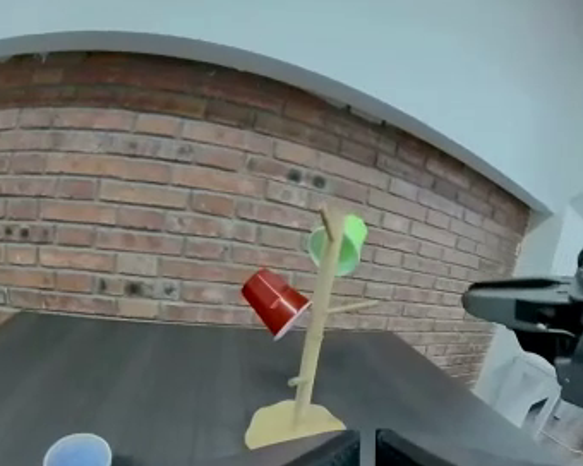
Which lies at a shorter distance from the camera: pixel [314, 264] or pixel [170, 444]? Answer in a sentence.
Between pixel [314, 264] and pixel [170, 444], the lens is nearest to pixel [170, 444].
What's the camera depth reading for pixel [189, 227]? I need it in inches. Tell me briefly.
The distance from the camera to pixel [189, 227] is 28.4 inches.
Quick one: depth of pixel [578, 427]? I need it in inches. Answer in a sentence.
As far as I can tell, pixel [578, 427] is 37.8 inches from the camera.
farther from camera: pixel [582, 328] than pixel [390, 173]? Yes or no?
no
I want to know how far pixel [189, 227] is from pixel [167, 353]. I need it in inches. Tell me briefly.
From pixel [189, 227] to pixel [167, 353] it is 12.8 inches.
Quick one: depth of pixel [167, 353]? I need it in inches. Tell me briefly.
Pixel [167, 353] lies at roughly 21.7 inches from the camera.
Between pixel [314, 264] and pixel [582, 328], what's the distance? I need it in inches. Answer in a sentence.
A straight line from pixel [314, 264] to pixel [582, 328] would be 27.6 inches long.
